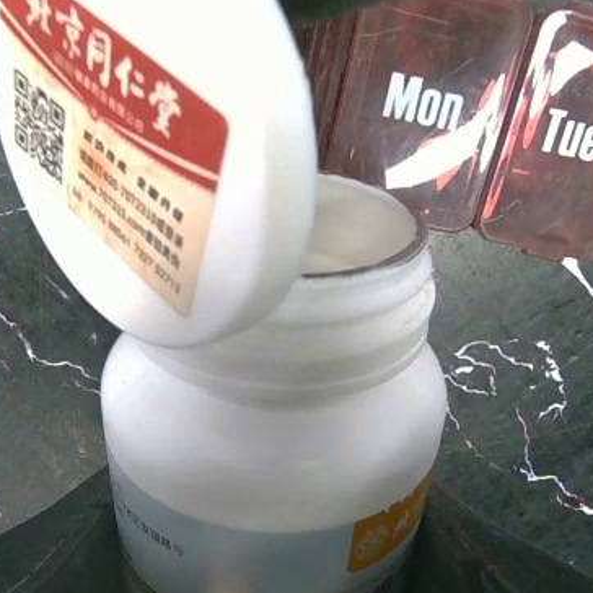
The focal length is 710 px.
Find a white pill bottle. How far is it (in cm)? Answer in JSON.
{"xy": [251, 261], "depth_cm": 5.9}
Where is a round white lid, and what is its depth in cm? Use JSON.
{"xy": [152, 98], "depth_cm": 5.6}
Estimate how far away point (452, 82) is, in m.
0.11
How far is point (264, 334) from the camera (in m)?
0.08
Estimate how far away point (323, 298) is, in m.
0.07
